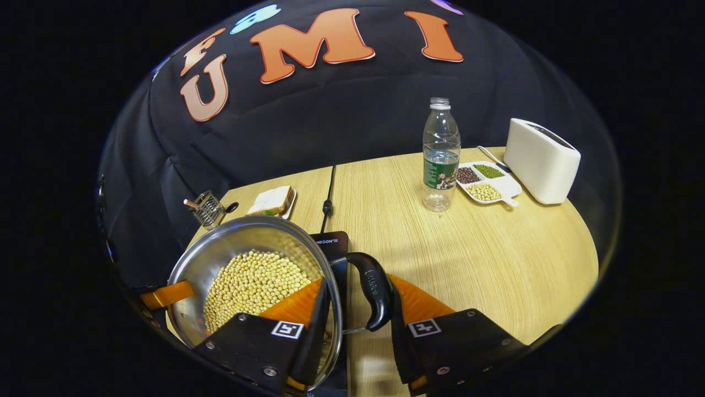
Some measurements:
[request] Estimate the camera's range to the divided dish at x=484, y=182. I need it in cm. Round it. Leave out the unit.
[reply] 32
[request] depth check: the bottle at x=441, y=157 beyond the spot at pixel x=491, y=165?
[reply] No
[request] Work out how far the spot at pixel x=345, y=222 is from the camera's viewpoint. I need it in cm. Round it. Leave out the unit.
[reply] 35
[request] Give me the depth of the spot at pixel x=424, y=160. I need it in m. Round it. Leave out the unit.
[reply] 0.27
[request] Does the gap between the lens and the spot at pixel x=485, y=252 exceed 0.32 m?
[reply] No
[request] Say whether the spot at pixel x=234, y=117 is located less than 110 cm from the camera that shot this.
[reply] Yes
